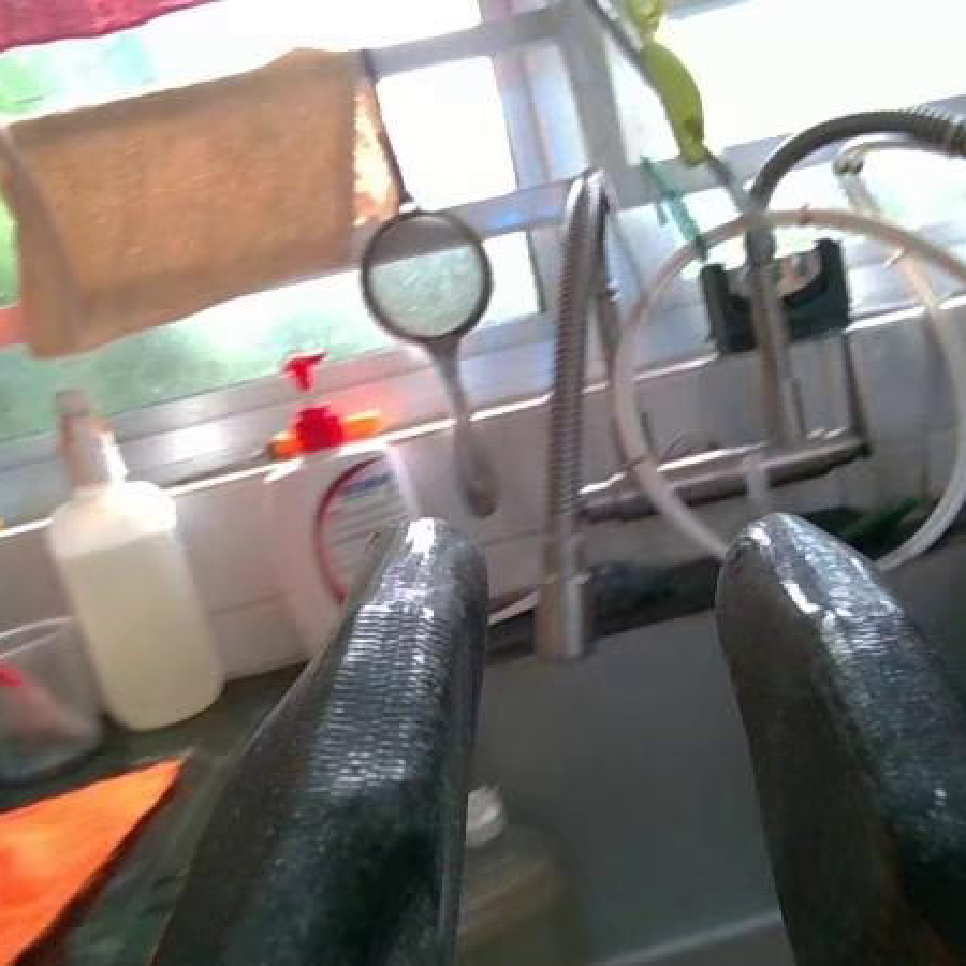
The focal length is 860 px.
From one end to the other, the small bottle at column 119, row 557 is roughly 19.8cm.
